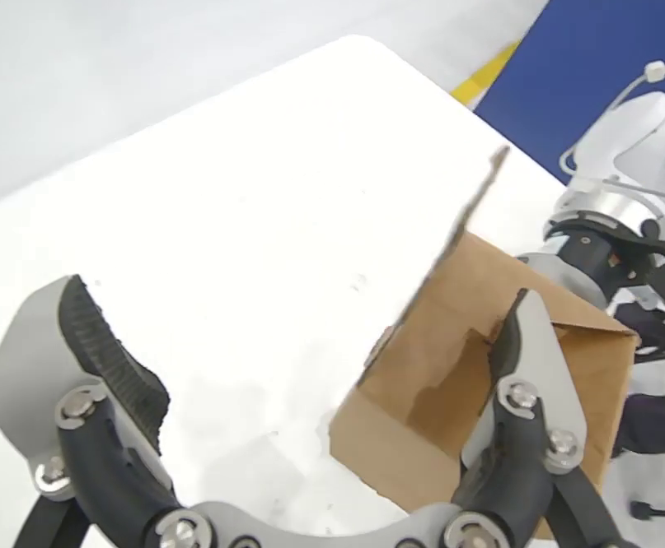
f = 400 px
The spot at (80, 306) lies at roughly 3.8 inches from the camera.
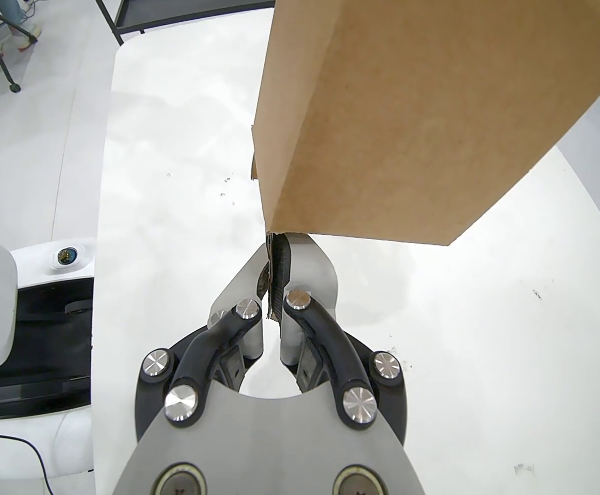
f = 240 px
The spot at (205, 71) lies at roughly 13.9 inches from the camera.
